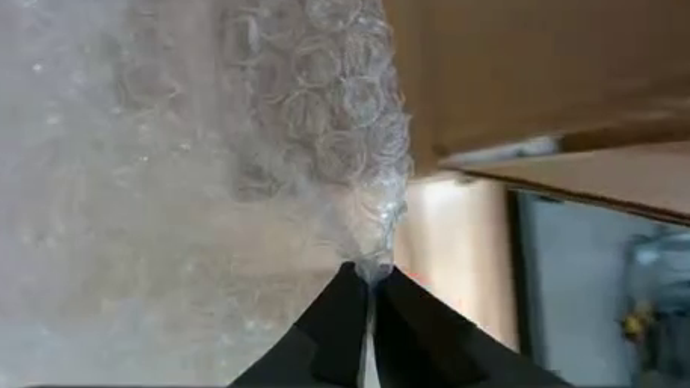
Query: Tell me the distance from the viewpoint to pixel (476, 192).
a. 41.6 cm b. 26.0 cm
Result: a.
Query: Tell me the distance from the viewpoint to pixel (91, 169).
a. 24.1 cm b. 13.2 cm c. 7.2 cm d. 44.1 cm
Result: a.
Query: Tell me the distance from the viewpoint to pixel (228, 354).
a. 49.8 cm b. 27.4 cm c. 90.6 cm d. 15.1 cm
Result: b.
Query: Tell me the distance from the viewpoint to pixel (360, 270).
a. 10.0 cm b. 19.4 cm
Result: a.
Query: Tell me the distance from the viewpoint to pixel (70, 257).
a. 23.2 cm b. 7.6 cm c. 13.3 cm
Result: a.
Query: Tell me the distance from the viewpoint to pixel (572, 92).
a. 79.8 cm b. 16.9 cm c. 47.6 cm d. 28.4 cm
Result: b.
